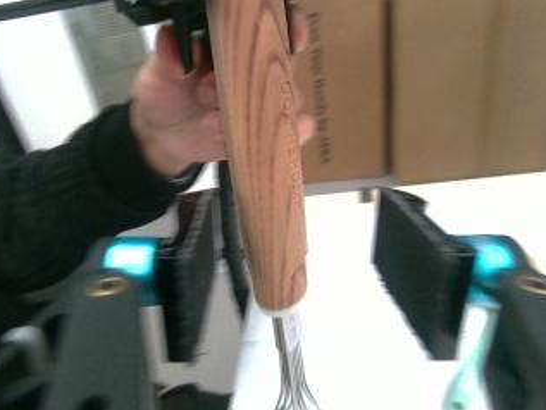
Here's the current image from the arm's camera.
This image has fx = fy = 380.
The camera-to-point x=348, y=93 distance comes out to 6 ft.
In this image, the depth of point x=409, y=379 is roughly 1 ft.
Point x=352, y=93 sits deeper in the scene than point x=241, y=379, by 5 ft.
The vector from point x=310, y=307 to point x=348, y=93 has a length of 5 ft.
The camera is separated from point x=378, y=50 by 5 ft.
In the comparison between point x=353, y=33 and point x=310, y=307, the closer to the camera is point x=310, y=307.
